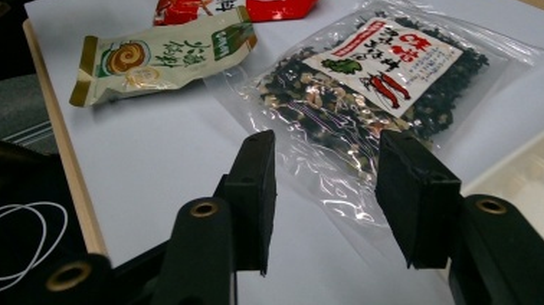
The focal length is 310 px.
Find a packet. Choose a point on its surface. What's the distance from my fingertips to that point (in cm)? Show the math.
Where the fingertips would meet: pixel (325, 150), depth ≈ 11.2 cm
Packet: pixel (143, 64), depth ≈ 30.7 cm
Forward = object depth - fingertip depth = 30.7 - 11.2 = 19.5 cm
Right of the fingertips ≈ -16.3 cm
Down from the fingertips ≈ -7.4 cm
Straight-line distance = sqrt(forward^2 + right^2 + down^2) = sqrt(19.5^2 + (-16.3)^2 + (-7.4)^2) = 26.5 cm
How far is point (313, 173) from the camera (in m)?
0.226
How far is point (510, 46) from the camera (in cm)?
32.1
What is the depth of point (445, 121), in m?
0.242
